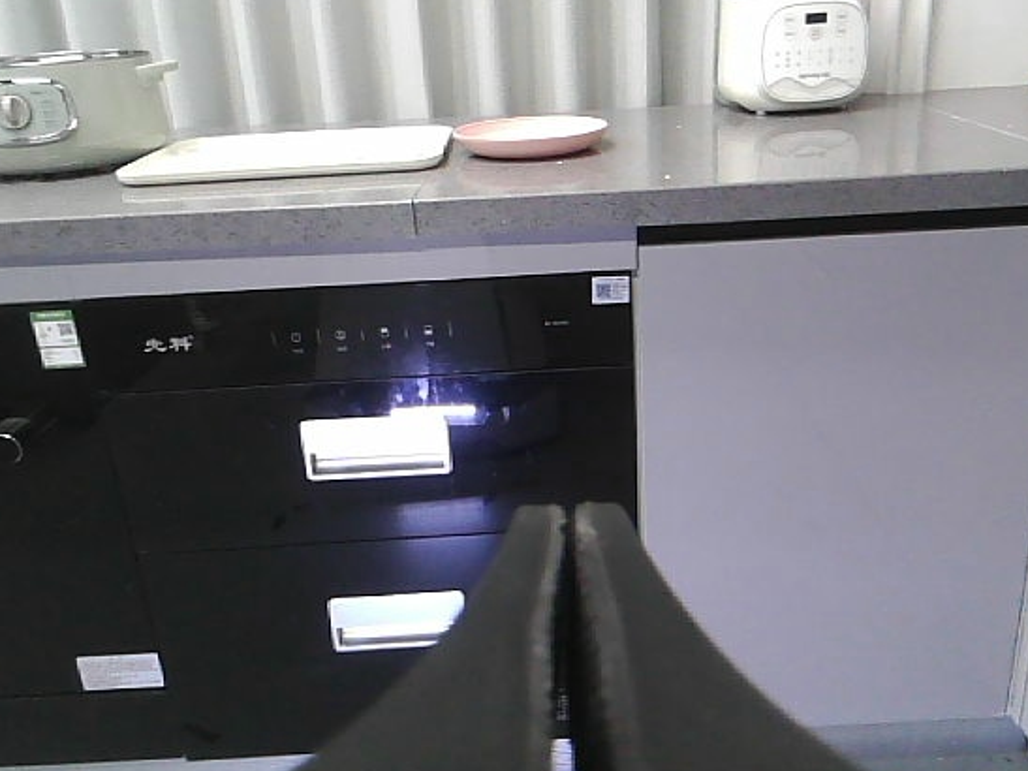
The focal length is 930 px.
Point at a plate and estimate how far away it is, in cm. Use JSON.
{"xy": [523, 143], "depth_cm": 109.0}
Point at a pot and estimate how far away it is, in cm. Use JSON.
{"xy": [59, 111], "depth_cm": 109.2}
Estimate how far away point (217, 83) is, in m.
1.549
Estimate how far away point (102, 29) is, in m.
1.502
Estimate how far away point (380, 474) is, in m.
1.065
